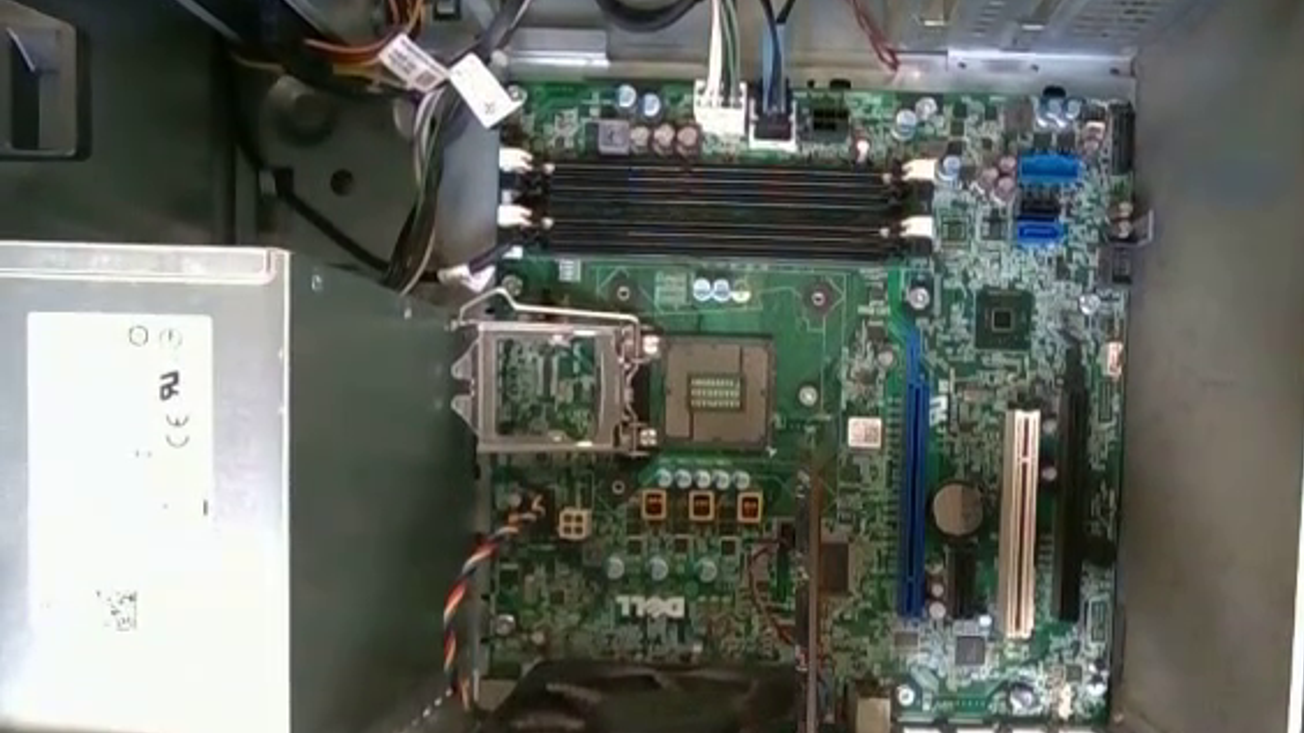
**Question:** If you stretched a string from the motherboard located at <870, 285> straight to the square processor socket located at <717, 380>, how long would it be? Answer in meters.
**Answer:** About 0.069 m.

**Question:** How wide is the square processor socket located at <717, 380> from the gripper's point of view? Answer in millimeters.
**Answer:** About 41 mm.

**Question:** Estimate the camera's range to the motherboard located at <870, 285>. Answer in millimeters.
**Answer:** Around 349 mm.

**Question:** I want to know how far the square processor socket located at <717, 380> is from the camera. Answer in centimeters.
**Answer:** The camera is 35.1 cm from the square processor socket located at <717, 380>.

